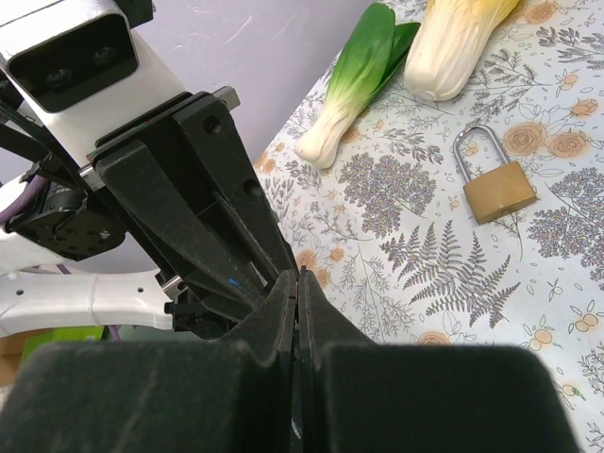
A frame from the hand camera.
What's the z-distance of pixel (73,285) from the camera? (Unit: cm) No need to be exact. About 41 centimeters
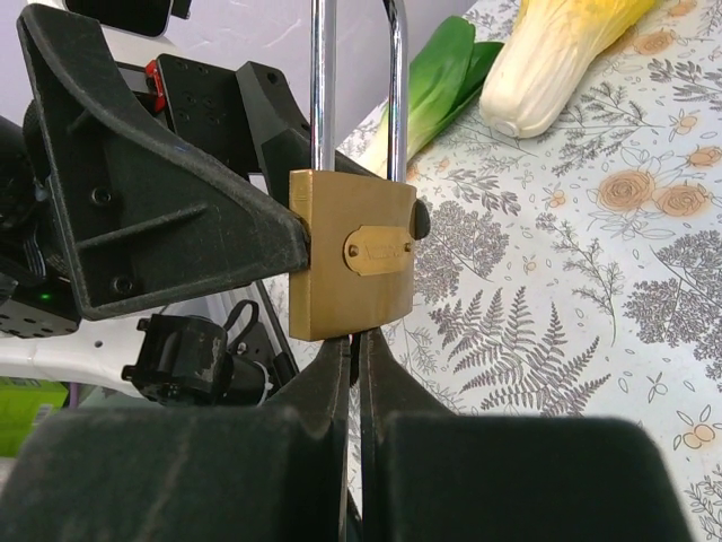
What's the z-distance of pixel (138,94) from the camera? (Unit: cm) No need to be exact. About 17 centimeters
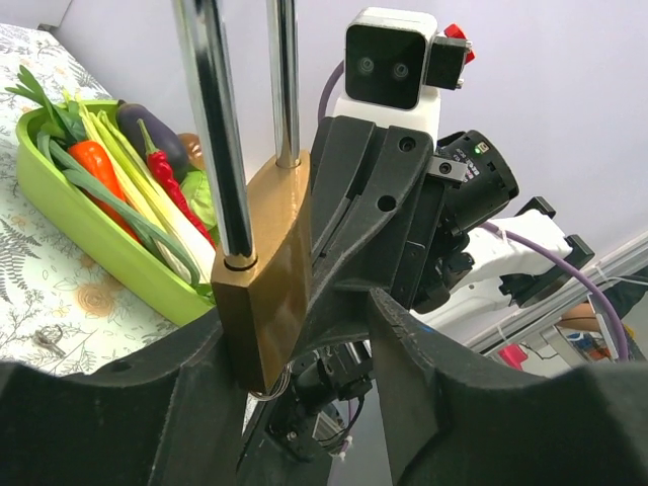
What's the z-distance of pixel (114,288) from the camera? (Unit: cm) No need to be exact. About 48 centimeters
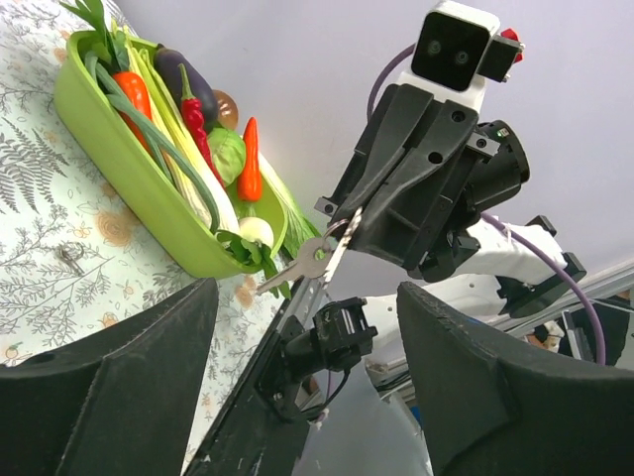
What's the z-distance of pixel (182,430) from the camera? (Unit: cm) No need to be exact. About 11 centimeters
